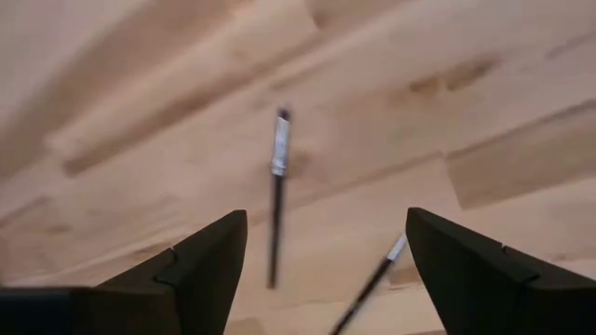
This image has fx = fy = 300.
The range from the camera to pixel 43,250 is 14.2 in.
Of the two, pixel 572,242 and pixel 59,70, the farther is pixel 59,70.
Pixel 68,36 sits 10.0 in from the camera.
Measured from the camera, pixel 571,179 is 7.0 in away.
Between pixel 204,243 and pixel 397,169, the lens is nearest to pixel 204,243.
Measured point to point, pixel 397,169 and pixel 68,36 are 11.5 in apart.
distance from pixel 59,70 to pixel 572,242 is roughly 16.6 in
